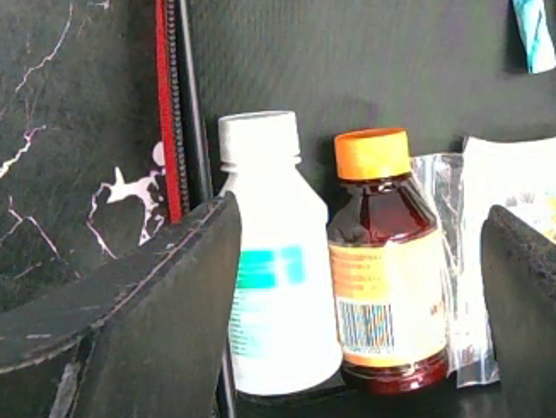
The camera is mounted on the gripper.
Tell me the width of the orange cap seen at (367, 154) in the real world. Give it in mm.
18
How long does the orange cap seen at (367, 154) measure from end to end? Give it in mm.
28
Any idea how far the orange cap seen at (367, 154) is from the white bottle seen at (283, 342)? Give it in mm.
74
